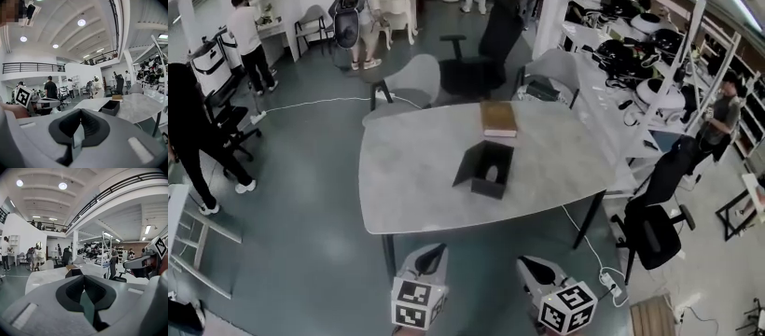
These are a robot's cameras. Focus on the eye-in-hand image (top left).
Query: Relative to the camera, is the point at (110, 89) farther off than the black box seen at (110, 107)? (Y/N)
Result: Y
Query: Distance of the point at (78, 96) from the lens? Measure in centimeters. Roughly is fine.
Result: about 417 centimeters
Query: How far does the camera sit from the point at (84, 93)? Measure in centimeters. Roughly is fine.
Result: about 475 centimeters
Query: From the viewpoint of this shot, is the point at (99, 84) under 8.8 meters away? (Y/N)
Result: Y
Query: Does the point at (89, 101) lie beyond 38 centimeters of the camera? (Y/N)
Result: Y
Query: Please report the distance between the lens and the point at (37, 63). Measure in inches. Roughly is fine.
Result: about 132 inches
